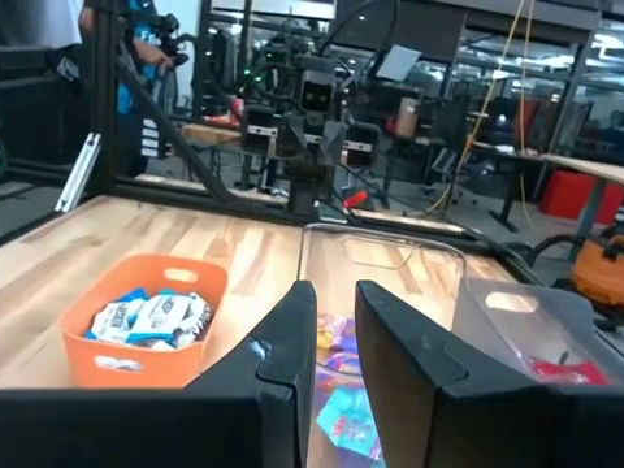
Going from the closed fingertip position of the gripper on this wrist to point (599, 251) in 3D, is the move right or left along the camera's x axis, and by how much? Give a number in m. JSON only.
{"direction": "right", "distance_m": 1.824}

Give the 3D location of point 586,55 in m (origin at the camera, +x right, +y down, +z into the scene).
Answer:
(2.788, -1.812, 4.278)

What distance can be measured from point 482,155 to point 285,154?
162.12 inches

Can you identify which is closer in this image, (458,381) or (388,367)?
(458,381)

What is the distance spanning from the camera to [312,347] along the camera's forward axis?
0.078m

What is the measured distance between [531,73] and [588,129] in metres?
0.866

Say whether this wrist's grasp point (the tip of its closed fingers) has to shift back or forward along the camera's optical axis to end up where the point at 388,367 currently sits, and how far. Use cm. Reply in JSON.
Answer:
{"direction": "back", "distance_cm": 2.8}

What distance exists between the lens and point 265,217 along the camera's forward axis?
2.481 ft

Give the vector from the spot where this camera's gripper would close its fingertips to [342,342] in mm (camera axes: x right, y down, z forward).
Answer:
(21, 87, 300)

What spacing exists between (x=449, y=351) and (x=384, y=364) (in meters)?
0.018

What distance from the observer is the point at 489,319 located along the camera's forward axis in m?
0.352

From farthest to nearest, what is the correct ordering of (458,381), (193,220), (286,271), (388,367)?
(193,220), (286,271), (388,367), (458,381)

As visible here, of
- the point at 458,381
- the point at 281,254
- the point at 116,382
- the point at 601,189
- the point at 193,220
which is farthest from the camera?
the point at 601,189

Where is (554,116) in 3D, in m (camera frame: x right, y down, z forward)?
(2.488, -1.207, 4.341)

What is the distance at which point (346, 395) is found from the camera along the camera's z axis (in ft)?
1.004

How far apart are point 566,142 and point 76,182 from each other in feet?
16.072

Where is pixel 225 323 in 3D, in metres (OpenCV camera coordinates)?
(-0.089, 0.091, 0.433)

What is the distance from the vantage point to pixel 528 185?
4561 mm

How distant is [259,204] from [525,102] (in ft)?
14.330

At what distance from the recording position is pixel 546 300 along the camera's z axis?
0.451 meters

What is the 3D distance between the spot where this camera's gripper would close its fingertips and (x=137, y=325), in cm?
26.4

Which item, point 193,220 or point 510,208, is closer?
point 193,220

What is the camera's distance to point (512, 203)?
4606mm

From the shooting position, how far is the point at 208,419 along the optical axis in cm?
3.4

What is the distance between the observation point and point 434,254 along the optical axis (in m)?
0.755

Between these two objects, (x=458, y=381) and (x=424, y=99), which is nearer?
(x=458, y=381)

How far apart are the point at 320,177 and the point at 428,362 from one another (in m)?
0.683
